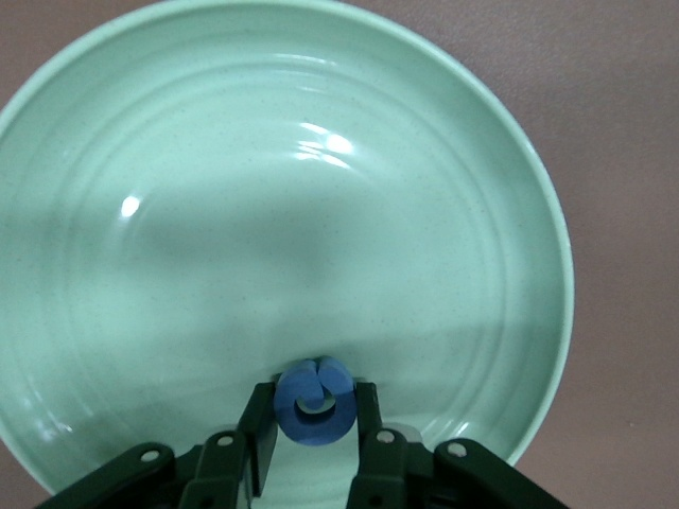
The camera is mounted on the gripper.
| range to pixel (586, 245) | 15 cm. |
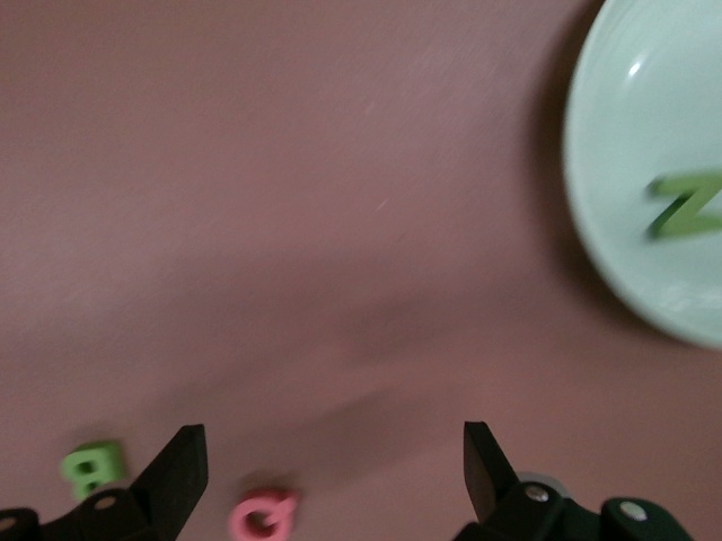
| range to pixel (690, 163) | 21 cm. |
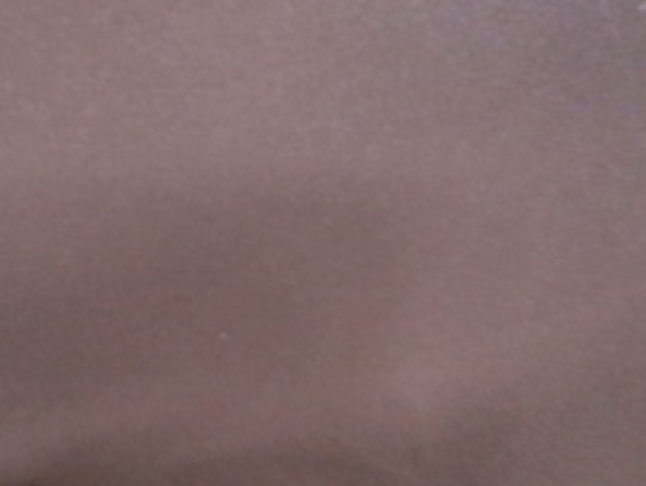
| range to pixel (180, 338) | 15 cm. |
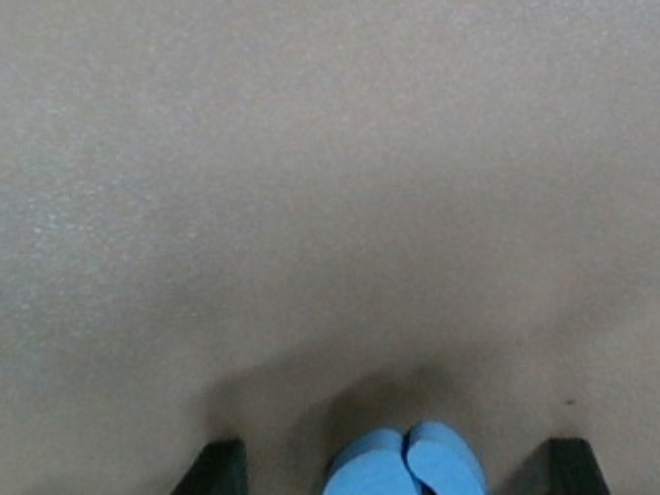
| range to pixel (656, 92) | 13 cm. |
